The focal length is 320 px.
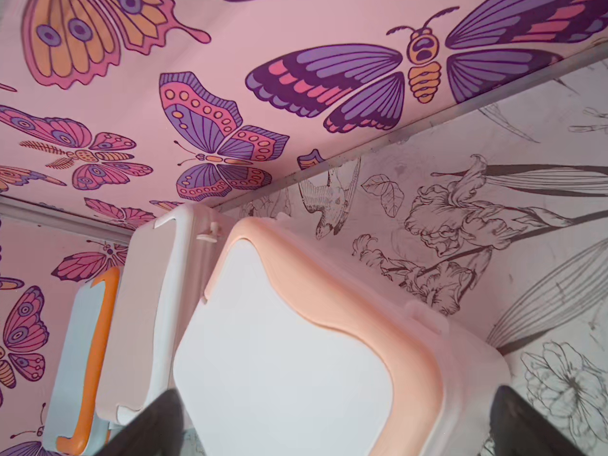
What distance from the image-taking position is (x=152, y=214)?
756 mm

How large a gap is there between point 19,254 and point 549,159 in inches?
36.48

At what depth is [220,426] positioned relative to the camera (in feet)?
0.767

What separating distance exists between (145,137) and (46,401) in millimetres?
586

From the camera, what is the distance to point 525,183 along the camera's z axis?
0.270 m

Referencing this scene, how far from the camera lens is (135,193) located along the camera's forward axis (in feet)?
2.171

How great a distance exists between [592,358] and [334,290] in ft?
0.635

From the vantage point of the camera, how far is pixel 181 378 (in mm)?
284

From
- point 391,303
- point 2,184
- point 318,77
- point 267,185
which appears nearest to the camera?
point 391,303

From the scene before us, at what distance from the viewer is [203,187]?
611mm

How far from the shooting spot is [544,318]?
9.35 inches

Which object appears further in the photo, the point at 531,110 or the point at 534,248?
the point at 531,110

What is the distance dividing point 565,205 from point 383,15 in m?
0.214

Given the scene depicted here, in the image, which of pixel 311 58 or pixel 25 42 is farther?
pixel 25 42

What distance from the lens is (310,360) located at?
191 millimetres

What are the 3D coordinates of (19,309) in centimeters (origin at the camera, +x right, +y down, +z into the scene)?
(-56.7, 15.2, 71.6)

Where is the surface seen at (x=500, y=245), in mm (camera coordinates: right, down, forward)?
(175, 14, 272)

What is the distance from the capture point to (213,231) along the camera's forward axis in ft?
1.191

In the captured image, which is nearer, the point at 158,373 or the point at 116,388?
the point at 158,373

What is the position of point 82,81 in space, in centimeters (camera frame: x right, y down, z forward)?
(-25.0, -15.6, 39.3)

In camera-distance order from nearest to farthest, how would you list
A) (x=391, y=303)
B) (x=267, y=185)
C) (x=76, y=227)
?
(x=391, y=303), (x=267, y=185), (x=76, y=227)

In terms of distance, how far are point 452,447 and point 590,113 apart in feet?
0.876

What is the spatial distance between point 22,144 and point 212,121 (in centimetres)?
31.5
